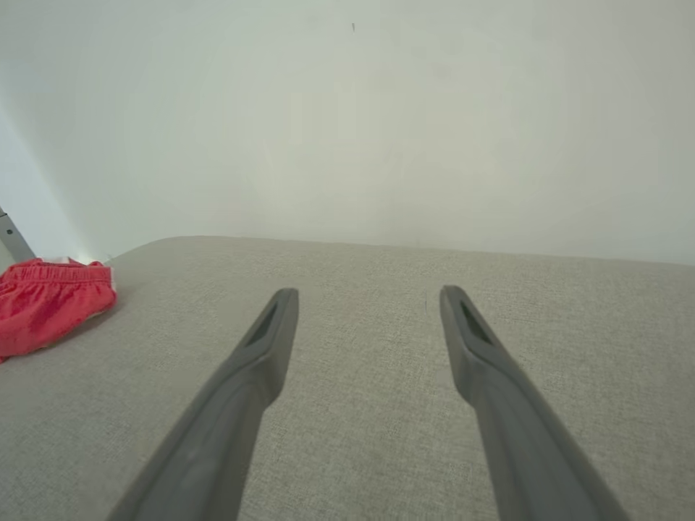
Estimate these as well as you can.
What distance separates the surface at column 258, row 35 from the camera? 548 millimeters
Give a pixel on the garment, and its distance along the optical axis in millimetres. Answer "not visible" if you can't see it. column 18, row 310, 349 millimeters
